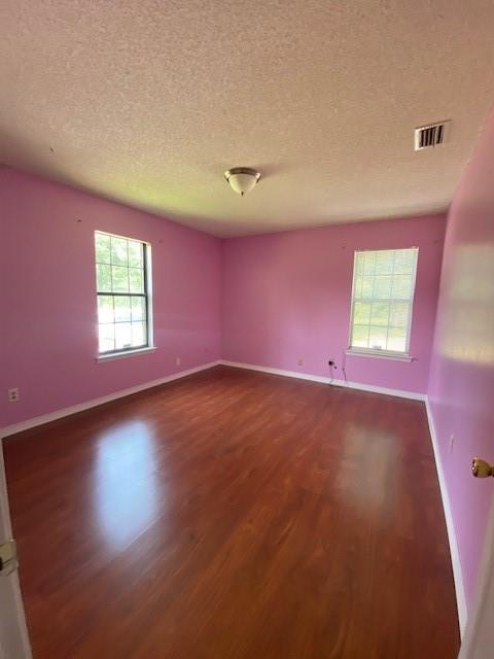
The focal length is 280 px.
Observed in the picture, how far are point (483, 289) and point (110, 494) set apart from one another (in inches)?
104

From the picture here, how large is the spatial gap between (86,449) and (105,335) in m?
1.53

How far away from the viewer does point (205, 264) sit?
514 cm

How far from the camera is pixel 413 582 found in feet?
4.64

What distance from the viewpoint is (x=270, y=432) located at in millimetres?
2932

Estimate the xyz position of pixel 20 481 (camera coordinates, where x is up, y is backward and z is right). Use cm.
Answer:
(-110, -206, -165)

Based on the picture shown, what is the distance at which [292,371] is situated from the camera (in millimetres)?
4961

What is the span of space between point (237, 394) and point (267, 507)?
220 centimetres

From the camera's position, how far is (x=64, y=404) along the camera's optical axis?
3139 millimetres

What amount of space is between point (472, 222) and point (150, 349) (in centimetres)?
383

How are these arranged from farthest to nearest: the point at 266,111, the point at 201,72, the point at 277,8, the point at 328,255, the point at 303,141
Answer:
1. the point at 328,255
2. the point at 303,141
3. the point at 266,111
4. the point at 201,72
5. the point at 277,8

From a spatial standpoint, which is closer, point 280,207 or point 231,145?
point 231,145

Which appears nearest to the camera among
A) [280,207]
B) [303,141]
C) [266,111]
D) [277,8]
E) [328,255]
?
[277,8]

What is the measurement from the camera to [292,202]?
3.36 m

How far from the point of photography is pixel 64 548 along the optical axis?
5.08 ft

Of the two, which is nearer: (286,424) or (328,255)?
(286,424)

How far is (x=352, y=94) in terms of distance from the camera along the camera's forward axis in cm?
156

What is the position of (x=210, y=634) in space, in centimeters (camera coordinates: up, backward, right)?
(-126, -118, -15)

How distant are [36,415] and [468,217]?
13.8ft

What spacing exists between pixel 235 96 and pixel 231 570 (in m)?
2.55

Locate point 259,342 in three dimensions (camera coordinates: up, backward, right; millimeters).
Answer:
(-239, -5277, 239)

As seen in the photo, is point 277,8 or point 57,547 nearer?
point 277,8

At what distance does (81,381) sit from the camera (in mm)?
3297
